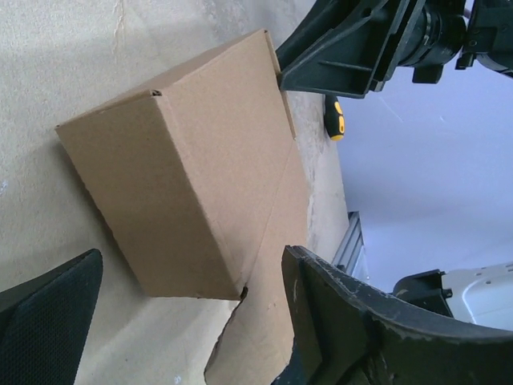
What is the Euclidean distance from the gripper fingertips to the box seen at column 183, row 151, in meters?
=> 0.044 meters from the fingertips.
